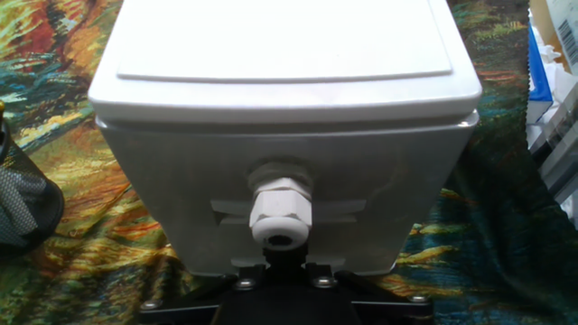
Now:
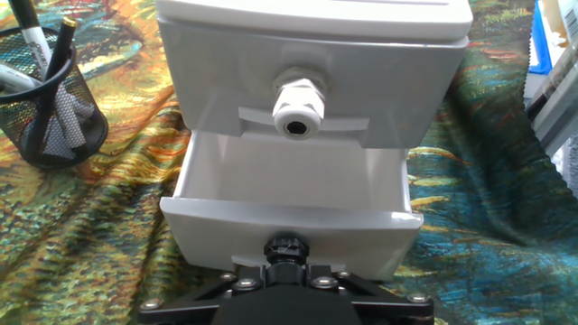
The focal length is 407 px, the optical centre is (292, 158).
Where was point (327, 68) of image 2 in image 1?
[311, 159]
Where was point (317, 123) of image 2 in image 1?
[304, 233]
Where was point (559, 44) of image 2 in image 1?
[555, 59]
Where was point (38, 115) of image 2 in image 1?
out of view
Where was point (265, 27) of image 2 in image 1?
[228, 124]
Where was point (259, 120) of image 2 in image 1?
[236, 212]
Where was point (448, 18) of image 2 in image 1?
[455, 94]
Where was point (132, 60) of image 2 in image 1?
[90, 117]
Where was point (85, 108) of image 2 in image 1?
[34, 186]
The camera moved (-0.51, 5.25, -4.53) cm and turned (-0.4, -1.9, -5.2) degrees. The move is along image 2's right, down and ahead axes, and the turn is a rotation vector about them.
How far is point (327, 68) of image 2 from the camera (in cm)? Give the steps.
Match in image 1: (311, 159)
Lens distortion: small
With the camera's turn undone = (311, 159) rotated by (0.4, 1.9, 5.2) degrees = (324, 158)
Disparity in y = 158 - 68 = 90 px
Pixels from centre = 158 - 158 = 0 px
Depth = (focal length * move down - pixels from centre * move ahead) / disparity = (407 * 5.25 - 0 * (-4.53)) / 90 = (2136.75 - 0) / 90 = 2136.75 / 90 = 23.7 cm
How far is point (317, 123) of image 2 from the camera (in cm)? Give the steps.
Match in image 1: (304, 233)
Lens distortion: small
With the camera's turn undone = (304, 233) rotated by (0.4, 1.9, 5.2) degrees = (311, 232)
Disparity in y = 232 - 123 = 109 px
Pixels from centre = 232 - 158 = 74 px
Depth = (focal length * move down - pixels from centre * move ahead) / disparity = (407 * 5.25 - 74 * (-4.53)) / 109 = (2136.75 - (-335.22)) / 109 = 2471.97 / 109 = 22.7 cm
